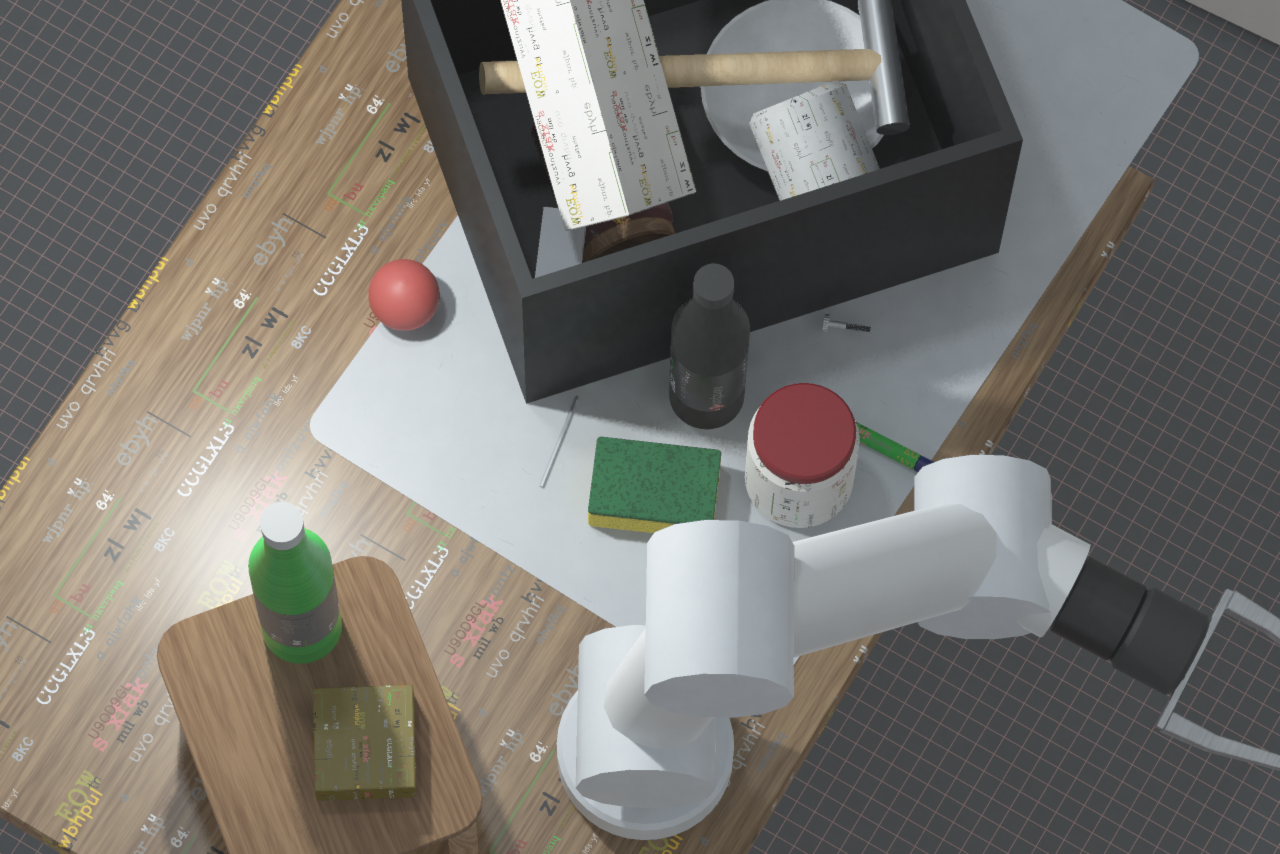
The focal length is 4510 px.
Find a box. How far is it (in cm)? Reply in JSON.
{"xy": [364, 742], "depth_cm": 329.8}
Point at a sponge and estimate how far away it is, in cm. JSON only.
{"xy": [651, 485], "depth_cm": 350.4}
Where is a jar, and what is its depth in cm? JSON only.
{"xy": [801, 455], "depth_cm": 343.4}
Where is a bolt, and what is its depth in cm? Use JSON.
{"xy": [842, 325], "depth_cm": 358.0}
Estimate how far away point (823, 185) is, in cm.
350.6
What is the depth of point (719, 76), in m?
3.52
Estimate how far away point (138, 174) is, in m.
4.46
